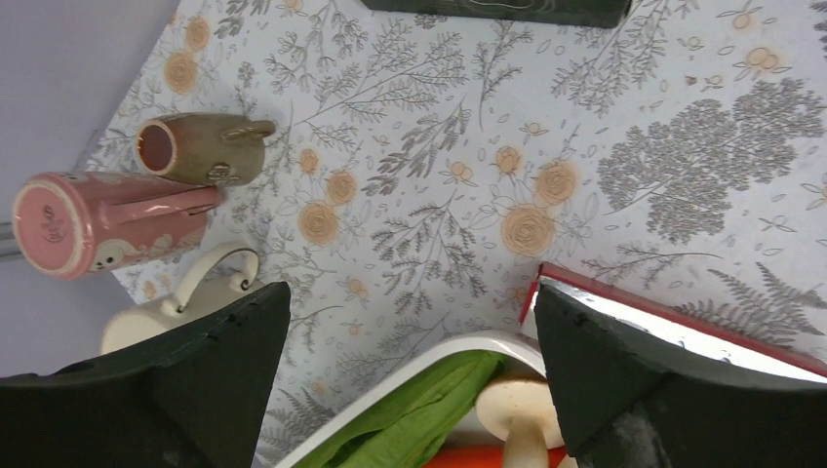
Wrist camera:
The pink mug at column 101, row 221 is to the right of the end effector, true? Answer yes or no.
no
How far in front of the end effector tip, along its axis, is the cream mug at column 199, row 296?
~102 mm
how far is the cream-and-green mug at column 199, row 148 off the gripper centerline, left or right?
165 mm left
